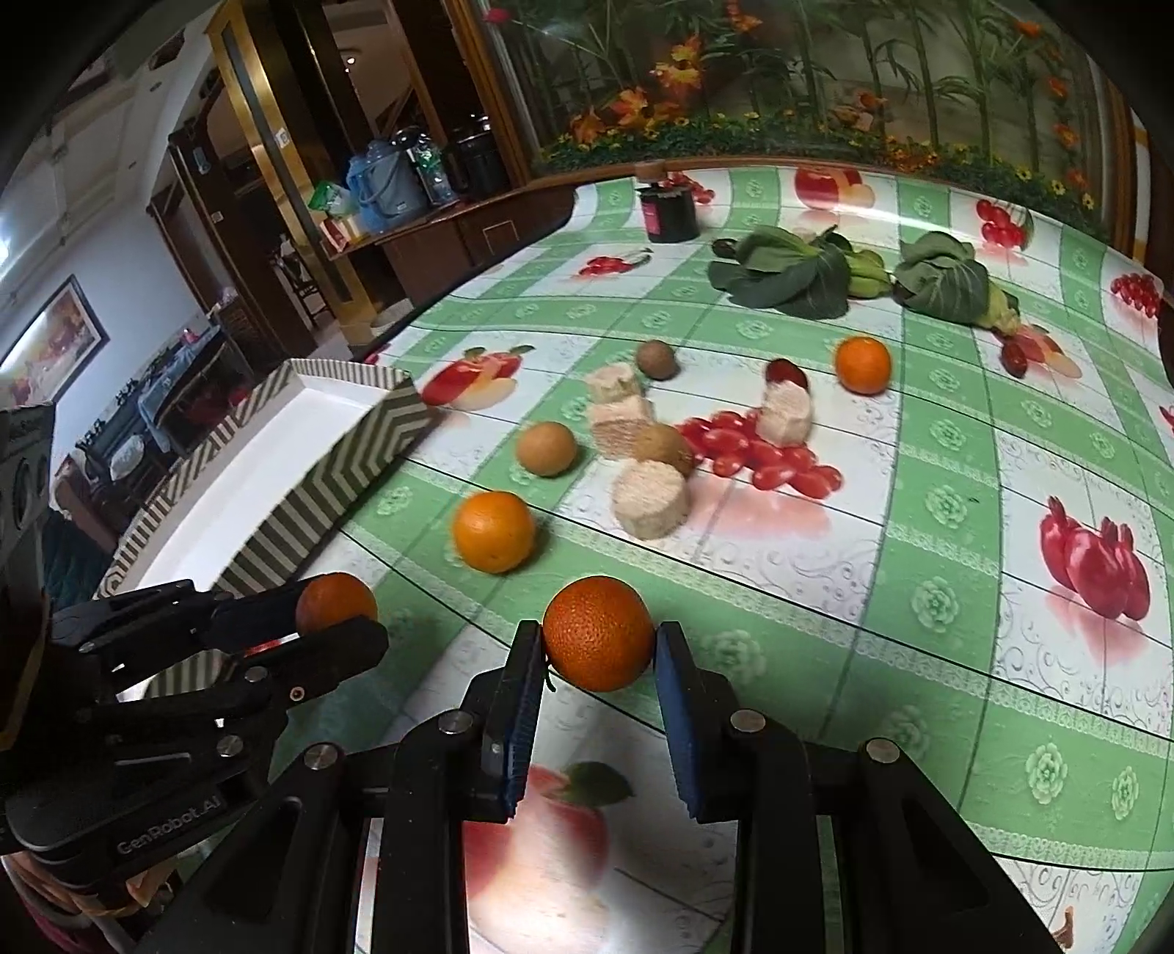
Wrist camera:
Destination is the beige corn-cob chunk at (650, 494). Moving the orange at (596, 627) there: closer to the camera or farther from the camera? Farther
I'm curious, is the beige corn-cob chunk wider than 5 centimeters? Nope
